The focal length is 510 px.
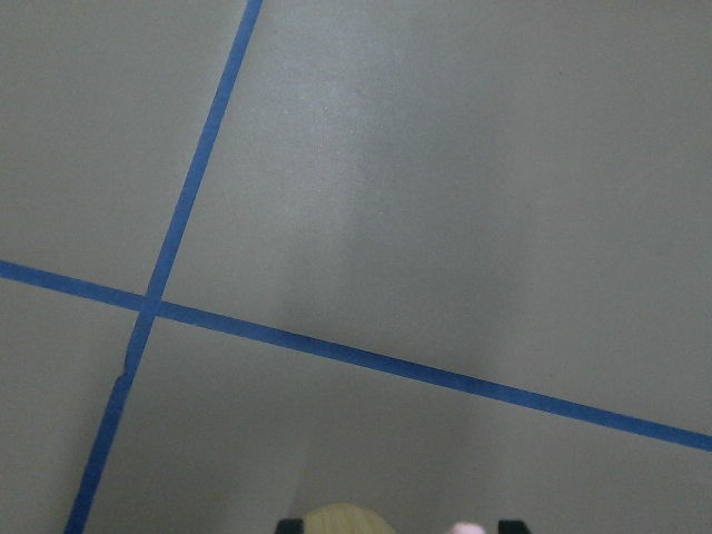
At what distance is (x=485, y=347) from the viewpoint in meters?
0.340

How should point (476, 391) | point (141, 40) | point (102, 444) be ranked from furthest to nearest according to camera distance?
point (141, 40) → point (476, 391) → point (102, 444)

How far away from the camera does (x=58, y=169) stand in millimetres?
332

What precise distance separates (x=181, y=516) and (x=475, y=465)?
0.586 ft

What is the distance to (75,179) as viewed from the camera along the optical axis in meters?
0.332

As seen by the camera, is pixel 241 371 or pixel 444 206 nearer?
pixel 241 371

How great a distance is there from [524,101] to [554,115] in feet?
0.081

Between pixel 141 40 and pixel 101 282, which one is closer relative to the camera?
pixel 101 282

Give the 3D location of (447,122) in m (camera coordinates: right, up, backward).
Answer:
(0.065, 0.103, -0.373)

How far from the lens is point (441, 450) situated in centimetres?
32.3

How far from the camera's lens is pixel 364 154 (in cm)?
36.0

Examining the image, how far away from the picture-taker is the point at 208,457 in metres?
0.305

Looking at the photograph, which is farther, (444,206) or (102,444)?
(444,206)

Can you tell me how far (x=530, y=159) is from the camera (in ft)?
1.228

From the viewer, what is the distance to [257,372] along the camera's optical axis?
1.048 ft

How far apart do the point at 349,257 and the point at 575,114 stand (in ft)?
0.677

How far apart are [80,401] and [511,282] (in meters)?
0.282

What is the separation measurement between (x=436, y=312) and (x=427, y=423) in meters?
0.071

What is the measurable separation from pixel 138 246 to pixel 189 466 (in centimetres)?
13.9

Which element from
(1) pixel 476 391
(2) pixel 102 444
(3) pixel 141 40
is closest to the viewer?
(2) pixel 102 444

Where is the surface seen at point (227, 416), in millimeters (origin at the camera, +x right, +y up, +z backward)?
(-79, -92, -312)

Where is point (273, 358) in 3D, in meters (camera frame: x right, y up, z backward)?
(-0.053, -0.059, -0.322)

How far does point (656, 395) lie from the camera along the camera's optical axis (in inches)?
13.66
